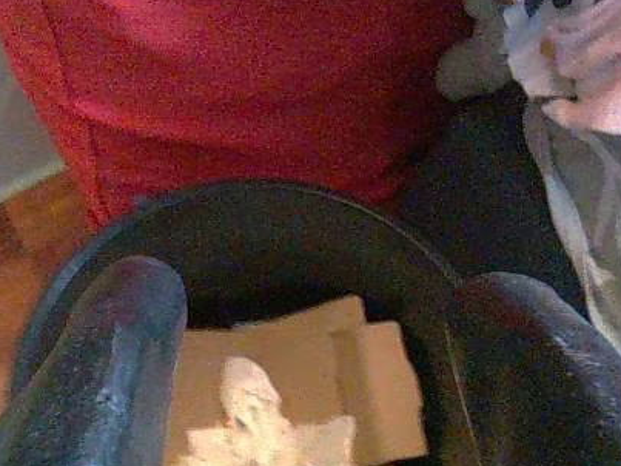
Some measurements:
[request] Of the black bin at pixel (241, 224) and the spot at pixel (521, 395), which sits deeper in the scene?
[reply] the black bin at pixel (241, 224)
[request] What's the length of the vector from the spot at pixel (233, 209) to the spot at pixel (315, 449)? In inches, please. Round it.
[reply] 8 inches
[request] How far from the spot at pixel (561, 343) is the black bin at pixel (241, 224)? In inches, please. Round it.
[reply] 17 inches
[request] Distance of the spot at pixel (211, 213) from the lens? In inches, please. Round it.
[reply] 19 inches
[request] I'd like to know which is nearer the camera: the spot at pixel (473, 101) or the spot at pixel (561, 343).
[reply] the spot at pixel (561, 343)
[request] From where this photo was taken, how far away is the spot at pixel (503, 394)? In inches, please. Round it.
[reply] 3 inches
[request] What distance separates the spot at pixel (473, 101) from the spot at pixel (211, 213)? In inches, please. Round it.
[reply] 10 inches
